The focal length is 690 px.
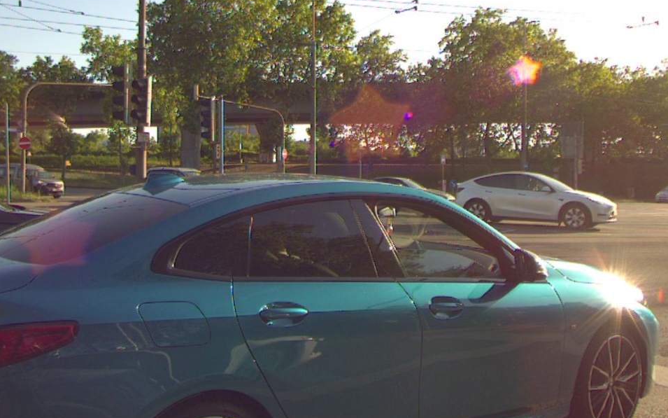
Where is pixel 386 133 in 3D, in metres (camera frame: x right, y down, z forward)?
(5.50, -7.86, 75.38)

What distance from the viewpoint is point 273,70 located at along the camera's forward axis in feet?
179

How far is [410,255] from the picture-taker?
426 cm

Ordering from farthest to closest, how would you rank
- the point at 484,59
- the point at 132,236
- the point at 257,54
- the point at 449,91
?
1. the point at 449,91
2. the point at 484,59
3. the point at 257,54
4. the point at 132,236

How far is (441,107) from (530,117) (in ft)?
30.8

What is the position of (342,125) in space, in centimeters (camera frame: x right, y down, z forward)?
(80, -901, 7797)

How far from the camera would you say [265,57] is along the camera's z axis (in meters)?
55.8

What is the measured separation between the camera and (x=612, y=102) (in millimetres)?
69607

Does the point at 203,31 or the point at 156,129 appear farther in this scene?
the point at 156,129

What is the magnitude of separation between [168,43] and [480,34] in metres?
34.9

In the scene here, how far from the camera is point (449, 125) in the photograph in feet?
251

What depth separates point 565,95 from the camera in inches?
2694

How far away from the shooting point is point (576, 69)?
237 feet

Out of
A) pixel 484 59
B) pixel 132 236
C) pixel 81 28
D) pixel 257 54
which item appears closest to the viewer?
pixel 132 236

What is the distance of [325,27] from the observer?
5333cm

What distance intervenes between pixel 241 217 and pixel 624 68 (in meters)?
81.8

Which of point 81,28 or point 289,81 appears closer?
point 81,28

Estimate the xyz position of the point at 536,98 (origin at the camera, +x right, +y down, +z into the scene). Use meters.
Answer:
(18.86, -10.11, 67.51)

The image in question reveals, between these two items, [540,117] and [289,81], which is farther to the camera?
[540,117]

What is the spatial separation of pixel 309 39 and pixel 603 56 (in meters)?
38.6

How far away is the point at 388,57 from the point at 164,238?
76135mm

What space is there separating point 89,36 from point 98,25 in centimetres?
109

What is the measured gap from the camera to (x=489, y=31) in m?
67.5
